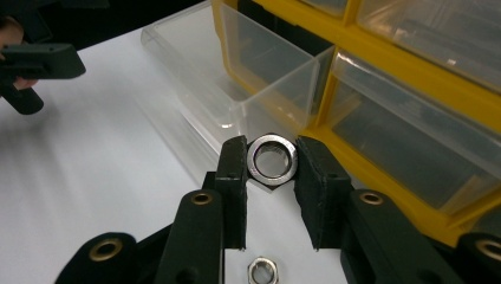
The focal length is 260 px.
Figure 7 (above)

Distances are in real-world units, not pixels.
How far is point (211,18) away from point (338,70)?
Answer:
I get 12.5 cm.
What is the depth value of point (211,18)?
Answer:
About 22.8 cm.
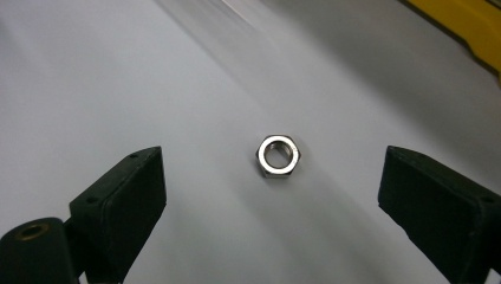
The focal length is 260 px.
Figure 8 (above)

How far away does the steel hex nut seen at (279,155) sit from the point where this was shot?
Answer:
It's 14.2 cm away.
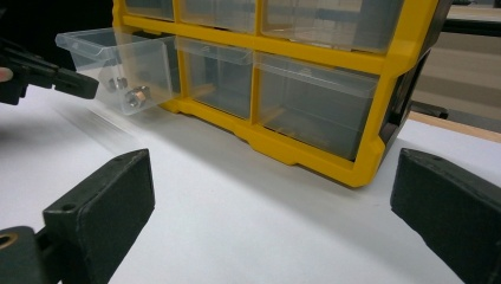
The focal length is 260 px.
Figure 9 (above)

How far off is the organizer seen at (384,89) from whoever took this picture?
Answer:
About 18.5 cm from the camera.
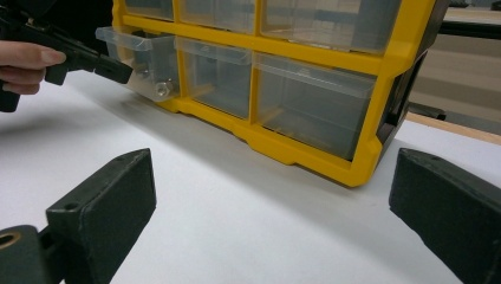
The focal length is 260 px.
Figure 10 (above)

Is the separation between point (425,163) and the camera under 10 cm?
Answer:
yes
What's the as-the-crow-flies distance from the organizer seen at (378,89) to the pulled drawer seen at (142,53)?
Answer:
Roughly 27.5 cm.
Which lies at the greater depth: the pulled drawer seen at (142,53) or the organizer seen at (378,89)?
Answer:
The pulled drawer, it's more distant.
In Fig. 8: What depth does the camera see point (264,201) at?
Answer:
I'd say 13.6 cm.
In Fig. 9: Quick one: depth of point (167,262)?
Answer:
Looks like 17.1 cm.
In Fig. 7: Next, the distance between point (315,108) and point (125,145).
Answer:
Around 19.0 cm, point to point.
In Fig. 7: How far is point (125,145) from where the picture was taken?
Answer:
Looks like 25.9 cm.
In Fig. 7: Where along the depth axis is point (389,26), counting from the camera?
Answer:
Point (389,26) sits about 14.2 cm away.
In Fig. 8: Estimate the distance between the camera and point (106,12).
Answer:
Approximately 18.0 cm.
